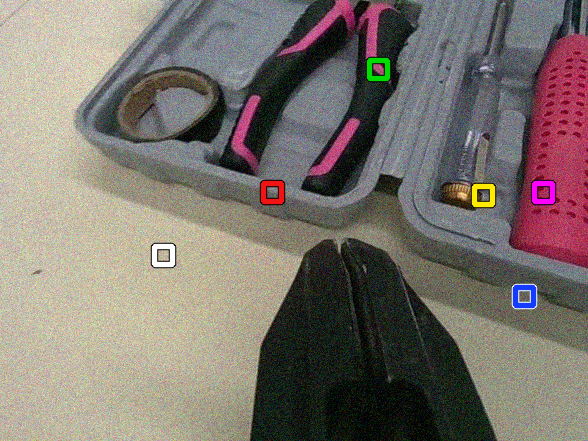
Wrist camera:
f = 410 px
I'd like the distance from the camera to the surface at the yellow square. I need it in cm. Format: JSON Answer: {"answer_cm": 14.0}
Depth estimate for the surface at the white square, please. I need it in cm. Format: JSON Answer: {"answer_cm": 14.7}
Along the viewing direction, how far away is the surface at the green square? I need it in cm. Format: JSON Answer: {"answer_cm": 15.8}
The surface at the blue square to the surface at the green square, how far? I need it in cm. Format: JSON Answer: {"answer_cm": 9.6}
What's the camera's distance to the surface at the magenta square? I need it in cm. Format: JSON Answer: {"answer_cm": 12.7}
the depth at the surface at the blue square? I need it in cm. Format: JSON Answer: {"answer_cm": 12.9}
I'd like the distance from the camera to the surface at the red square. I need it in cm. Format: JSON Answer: {"answer_cm": 13.3}
